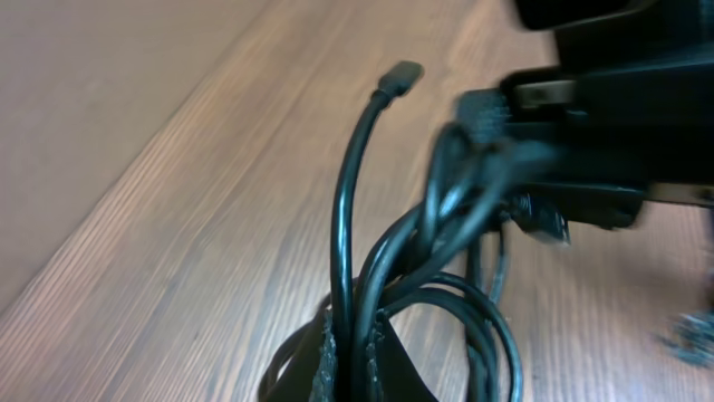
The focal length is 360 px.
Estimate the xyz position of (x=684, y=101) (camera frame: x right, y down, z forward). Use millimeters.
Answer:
(109, -34, 120)

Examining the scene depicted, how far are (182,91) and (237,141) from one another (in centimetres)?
13.9

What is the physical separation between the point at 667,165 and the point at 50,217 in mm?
555

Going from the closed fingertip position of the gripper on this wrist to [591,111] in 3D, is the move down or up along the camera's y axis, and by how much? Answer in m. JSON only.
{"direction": "up", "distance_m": 0.069}

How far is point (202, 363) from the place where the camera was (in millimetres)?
358

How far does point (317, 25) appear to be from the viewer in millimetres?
664

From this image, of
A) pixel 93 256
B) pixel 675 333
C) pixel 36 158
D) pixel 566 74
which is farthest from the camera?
pixel 93 256

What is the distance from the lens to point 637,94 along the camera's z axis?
0.419 feet

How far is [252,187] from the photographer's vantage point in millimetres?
473

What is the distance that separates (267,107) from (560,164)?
470 mm

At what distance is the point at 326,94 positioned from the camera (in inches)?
22.11

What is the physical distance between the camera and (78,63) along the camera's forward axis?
1.326 feet

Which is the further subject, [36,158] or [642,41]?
[36,158]

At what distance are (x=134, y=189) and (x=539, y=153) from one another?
0.493 m

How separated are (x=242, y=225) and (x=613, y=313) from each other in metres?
0.416

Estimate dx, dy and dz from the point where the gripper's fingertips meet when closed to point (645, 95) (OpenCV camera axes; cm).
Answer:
(10.2, -7.1, 3.1)

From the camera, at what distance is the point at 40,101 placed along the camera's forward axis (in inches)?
14.95

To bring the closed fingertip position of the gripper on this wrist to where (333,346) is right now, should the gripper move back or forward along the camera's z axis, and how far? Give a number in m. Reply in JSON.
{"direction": "back", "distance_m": 0.018}

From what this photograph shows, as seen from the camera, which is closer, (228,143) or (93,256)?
(93,256)

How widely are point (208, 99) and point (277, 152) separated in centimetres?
16.7

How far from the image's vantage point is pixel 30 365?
0.364 metres

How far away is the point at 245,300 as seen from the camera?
0.391 meters

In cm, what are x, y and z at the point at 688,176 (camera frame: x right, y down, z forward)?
(12.5, -0.9, 13.6)

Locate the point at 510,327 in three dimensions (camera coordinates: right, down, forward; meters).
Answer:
(0.154, 0.127, 0.364)

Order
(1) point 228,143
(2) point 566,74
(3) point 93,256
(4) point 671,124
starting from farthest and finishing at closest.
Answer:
(1) point 228,143 > (3) point 93,256 > (2) point 566,74 > (4) point 671,124

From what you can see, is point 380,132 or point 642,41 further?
point 380,132

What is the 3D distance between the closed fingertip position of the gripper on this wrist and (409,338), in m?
0.292
